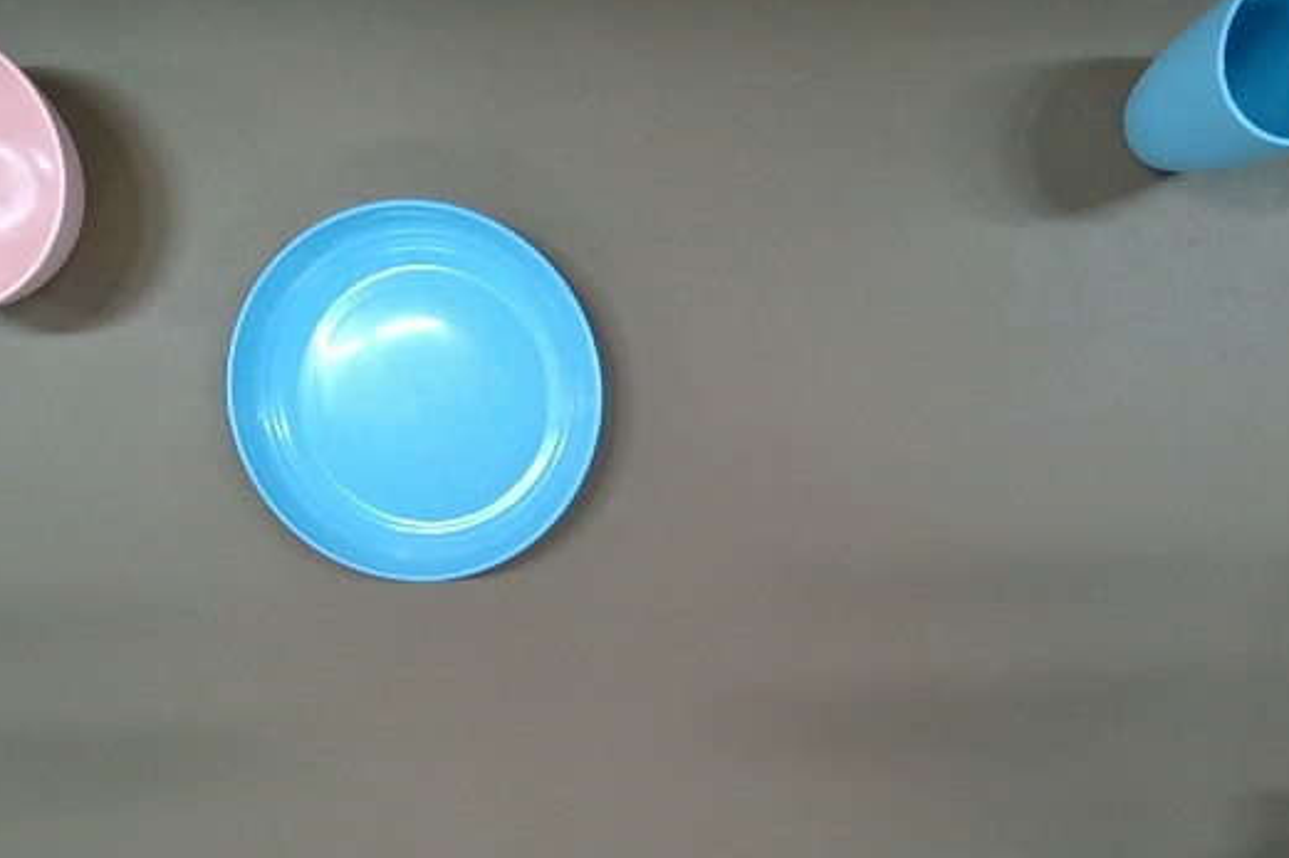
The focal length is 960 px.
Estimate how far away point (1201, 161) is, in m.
0.47
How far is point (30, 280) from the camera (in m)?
0.47
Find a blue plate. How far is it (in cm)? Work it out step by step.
Position in the image: (411, 354)
Edges: (414, 201), (414, 579)
Span in the image = 579 - 201 = 378 px
Real span ≈ 20.0 cm
Depth = focal length * real span / span in the image = 960 * 20.0 / 378 = 50.8 cm
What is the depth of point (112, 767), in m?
0.57
